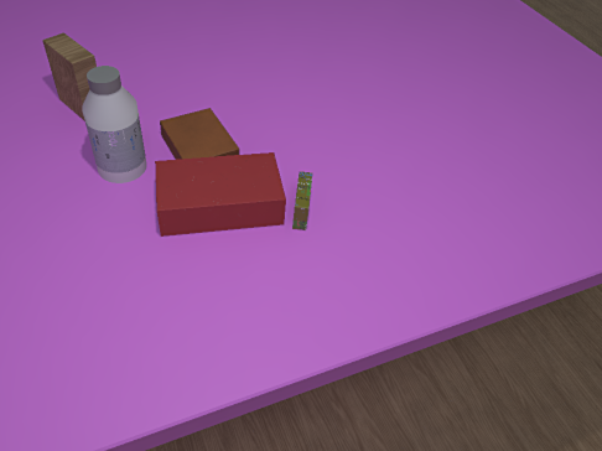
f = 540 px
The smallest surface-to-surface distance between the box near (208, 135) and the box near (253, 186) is 0.3 inches.
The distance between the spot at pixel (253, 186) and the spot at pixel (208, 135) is 4.3 inches.
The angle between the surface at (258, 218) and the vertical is 0°.
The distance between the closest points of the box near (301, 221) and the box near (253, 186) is 0.3 inches.
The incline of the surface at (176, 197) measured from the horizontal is 0°.
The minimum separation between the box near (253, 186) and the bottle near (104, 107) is 1.1 inches.
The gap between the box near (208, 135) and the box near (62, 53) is 3.1 inches.
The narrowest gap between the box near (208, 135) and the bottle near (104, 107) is 1.2 inches.
